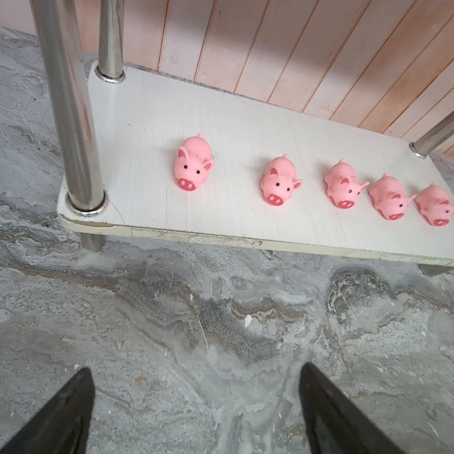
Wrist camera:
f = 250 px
1. Of the neighbour pig at x=391, y=201 and the pink pig at x=192, y=164, which do my fingertips lie closer to?
The pink pig
2. Along the gripper's axis, how far is the chrome leg at x=56, y=24 ahead of the jaws? Roughly is fine.
0.05 meters
3. For alignment with the chrome leg at x=56, y=24, how should the TCP move sideways and vertically in the tool frame? Roughly is fine.
Left 0.05 meters, up 0.11 meters
